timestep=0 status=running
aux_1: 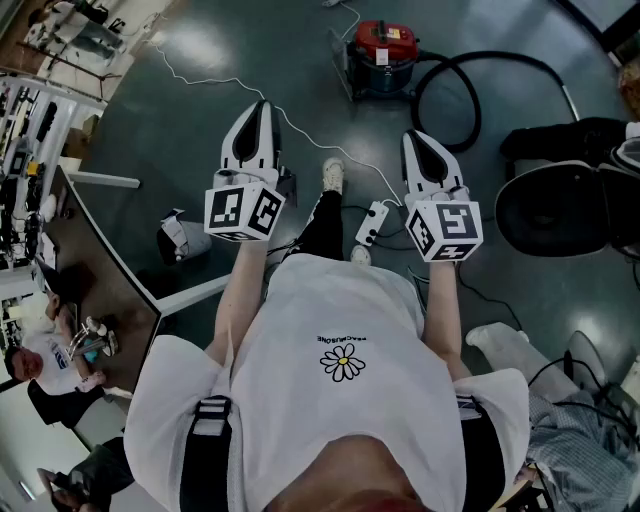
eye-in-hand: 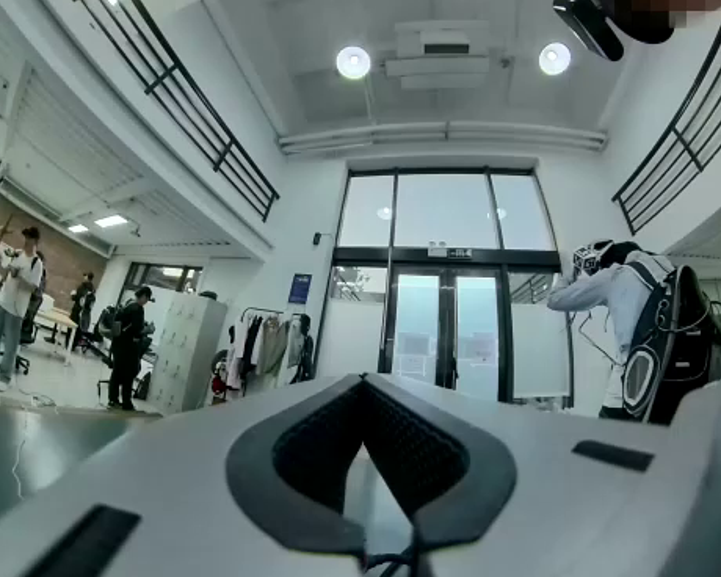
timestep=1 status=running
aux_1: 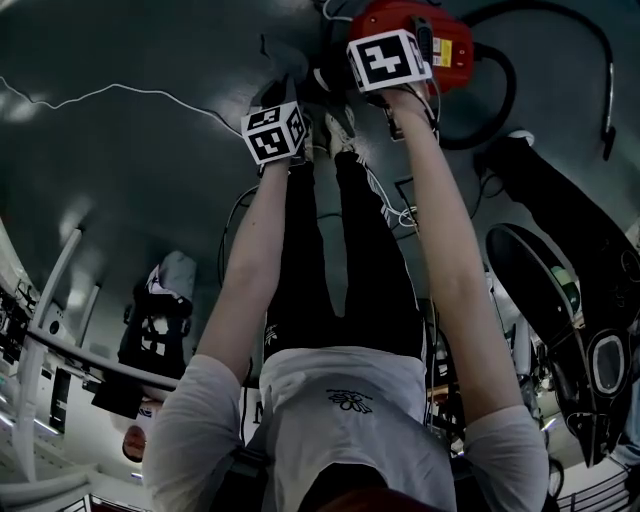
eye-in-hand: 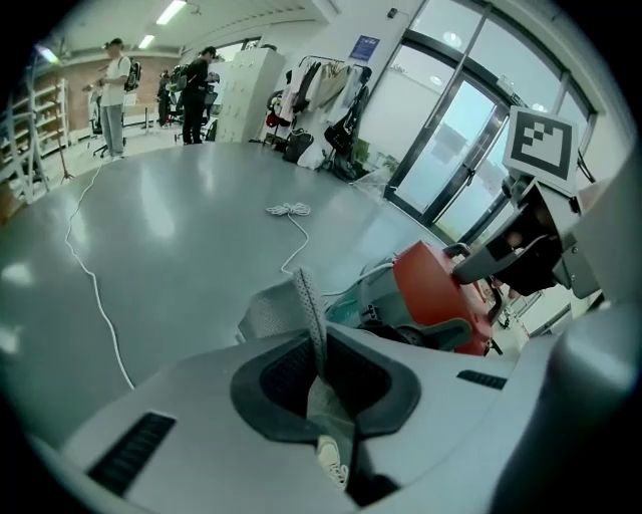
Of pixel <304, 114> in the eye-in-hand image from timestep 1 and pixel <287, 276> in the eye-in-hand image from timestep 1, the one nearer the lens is pixel <287, 276> in the eye-in-hand image from timestep 1.
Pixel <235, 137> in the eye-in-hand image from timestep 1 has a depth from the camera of 7.1 ft.
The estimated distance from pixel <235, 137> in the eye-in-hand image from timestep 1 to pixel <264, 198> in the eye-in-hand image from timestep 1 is 8.2 ft.
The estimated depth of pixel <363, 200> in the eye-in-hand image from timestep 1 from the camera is 6.0 ft.
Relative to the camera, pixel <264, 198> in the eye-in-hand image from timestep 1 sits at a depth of 3.1 ft.
